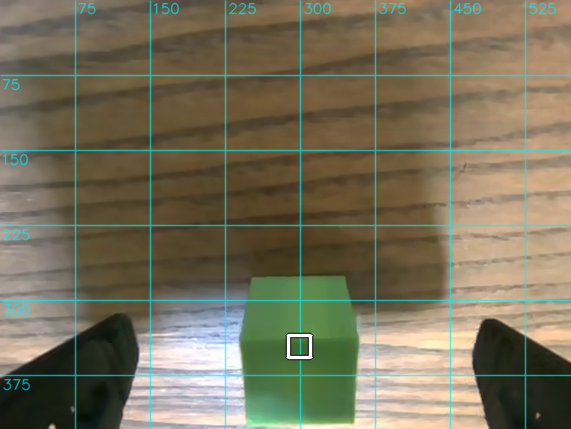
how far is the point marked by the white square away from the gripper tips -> 1.9 cm
